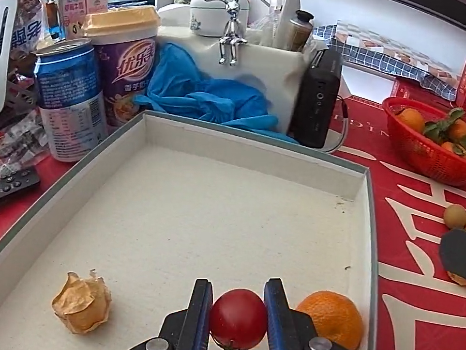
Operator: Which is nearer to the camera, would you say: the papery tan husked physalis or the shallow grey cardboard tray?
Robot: the papery tan husked physalis
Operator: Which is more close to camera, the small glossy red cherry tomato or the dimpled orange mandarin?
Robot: the small glossy red cherry tomato
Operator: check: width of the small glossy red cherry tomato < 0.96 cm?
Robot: no
